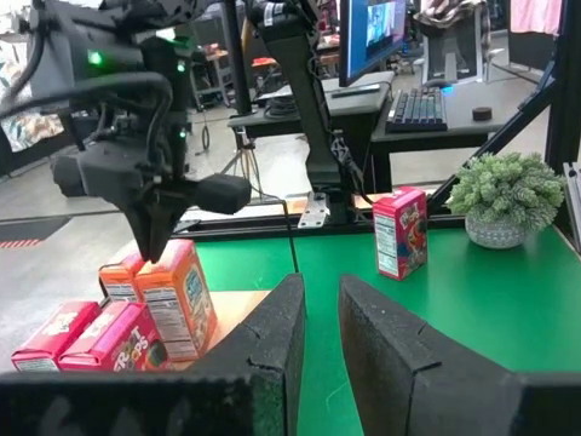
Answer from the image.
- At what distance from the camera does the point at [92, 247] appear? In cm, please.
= 300.0
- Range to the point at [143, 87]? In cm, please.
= 31.6
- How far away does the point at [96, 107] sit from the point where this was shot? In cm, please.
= 31.4
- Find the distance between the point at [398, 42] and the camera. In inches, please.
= 54.3
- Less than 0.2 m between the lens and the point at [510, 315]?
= no
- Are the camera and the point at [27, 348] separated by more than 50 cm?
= no
